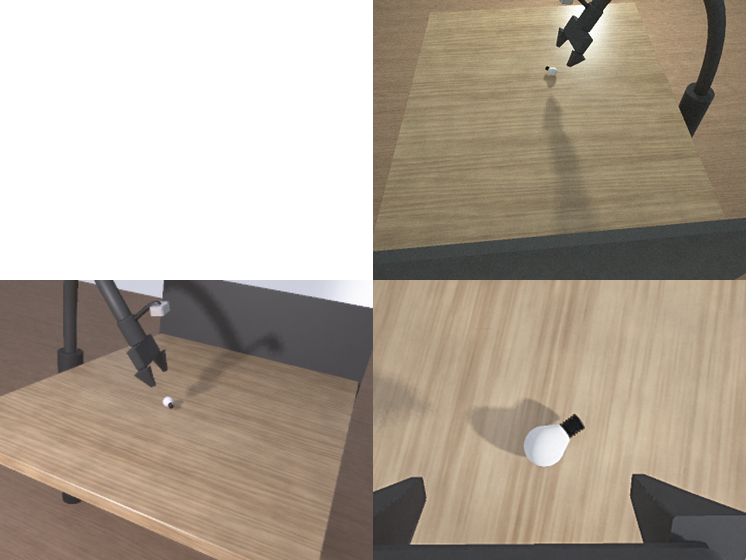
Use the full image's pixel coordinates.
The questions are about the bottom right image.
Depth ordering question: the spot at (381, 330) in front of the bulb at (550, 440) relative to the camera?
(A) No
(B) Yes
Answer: A
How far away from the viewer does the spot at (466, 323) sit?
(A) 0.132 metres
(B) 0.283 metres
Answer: B
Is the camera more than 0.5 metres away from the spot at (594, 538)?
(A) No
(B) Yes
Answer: A
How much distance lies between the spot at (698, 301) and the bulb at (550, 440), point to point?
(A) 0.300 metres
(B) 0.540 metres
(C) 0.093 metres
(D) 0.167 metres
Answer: D
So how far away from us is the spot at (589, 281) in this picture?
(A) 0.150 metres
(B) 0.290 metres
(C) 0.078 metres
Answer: B
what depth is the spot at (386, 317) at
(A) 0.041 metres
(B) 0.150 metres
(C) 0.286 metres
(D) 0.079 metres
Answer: C
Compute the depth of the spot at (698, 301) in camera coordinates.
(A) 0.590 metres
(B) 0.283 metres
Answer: B
